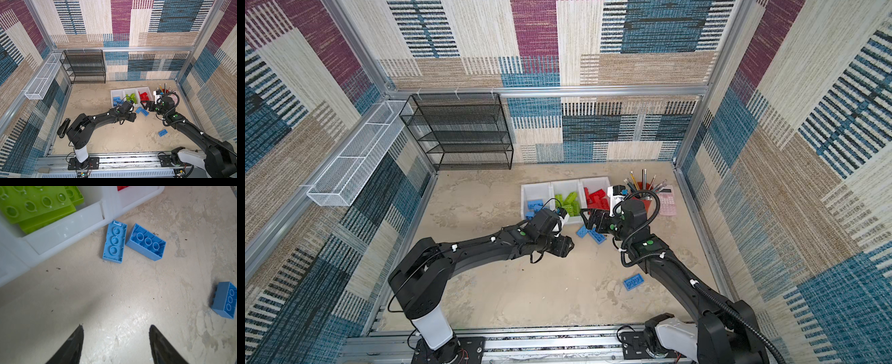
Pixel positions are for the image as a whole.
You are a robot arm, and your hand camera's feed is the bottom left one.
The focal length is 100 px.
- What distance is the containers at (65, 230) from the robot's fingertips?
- approx. 111 mm
